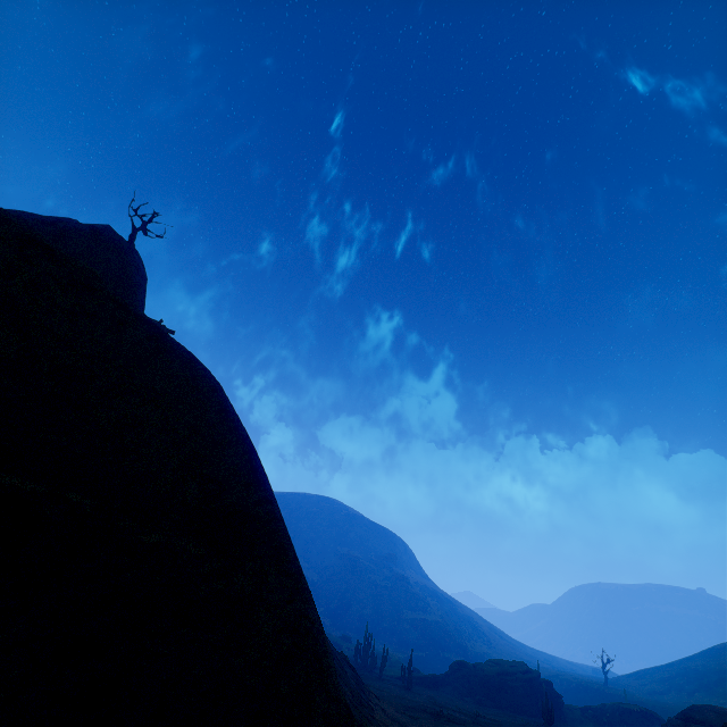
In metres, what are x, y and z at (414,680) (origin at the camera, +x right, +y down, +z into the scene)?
(6.81, 42.77, 48.97)

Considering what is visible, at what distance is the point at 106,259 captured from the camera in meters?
19.1

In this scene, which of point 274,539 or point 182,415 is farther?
point 182,415

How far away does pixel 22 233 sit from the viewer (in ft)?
34.6

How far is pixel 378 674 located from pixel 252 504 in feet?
185

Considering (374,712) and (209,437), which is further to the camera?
(374,712)

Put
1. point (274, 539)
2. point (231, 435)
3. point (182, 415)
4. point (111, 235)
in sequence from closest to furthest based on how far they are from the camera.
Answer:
point (274, 539)
point (182, 415)
point (231, 435)
point (111, 235)

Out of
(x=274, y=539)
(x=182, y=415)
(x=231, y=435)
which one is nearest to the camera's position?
(x=274, y=539)

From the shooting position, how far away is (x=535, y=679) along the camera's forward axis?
47.7 m

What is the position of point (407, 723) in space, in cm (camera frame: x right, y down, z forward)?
(291, 2389, 2416)

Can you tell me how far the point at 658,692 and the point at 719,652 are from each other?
66.9 ft

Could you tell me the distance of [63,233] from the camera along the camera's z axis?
1778cm

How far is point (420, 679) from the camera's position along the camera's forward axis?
4906 cm

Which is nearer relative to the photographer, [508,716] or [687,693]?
[508,716]

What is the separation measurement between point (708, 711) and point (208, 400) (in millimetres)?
47153

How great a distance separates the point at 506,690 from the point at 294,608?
178ft

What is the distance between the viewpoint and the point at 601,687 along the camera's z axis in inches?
2753

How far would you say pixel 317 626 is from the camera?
32.8 ft

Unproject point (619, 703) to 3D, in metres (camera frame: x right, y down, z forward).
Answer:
(34.84, 46.27, 49.44)

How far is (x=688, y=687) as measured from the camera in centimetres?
6938

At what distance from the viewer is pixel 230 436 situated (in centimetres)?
1293

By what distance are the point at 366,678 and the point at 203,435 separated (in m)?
48.2

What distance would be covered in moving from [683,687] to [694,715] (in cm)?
6197
